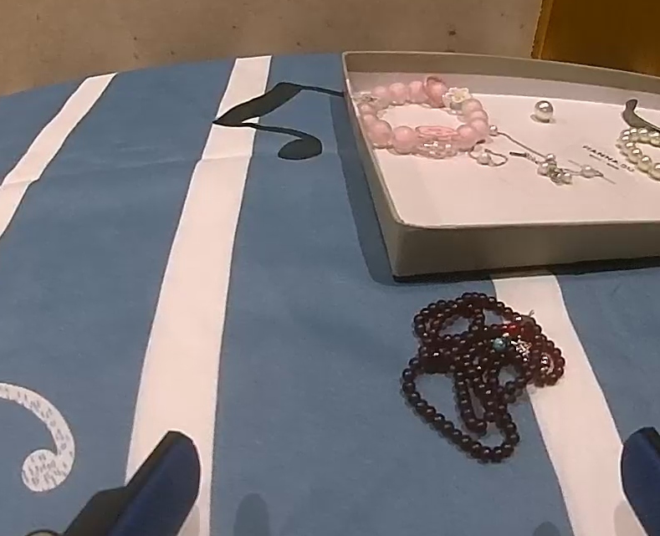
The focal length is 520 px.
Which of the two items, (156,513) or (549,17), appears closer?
(156,513)

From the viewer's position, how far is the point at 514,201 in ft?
0.793

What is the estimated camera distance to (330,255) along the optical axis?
0.212 m

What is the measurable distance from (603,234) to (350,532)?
151mm

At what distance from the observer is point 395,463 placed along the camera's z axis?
0.144 m

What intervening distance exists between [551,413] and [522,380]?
0.054 feet

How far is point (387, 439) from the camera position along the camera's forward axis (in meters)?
0.150

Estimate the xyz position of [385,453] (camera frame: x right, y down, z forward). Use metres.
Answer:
(0.016, 0.056, 0.147)

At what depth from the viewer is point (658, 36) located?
0.406m

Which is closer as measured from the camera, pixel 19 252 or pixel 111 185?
pixel 19 252

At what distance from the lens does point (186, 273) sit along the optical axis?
20.6 cm

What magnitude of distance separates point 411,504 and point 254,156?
0.651 feet

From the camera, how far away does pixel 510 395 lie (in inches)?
6.15

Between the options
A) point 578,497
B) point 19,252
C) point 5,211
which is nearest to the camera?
point 578,497

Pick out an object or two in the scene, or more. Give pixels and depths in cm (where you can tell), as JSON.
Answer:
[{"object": "tray", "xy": [607, 252], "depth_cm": 19.8}, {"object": "dark red bead necklace", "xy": [482, 364]}]

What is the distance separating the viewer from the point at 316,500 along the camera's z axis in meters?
0.136

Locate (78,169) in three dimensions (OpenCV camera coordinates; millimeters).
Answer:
(-149, -58, 272)

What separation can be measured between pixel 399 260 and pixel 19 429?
0.154 m
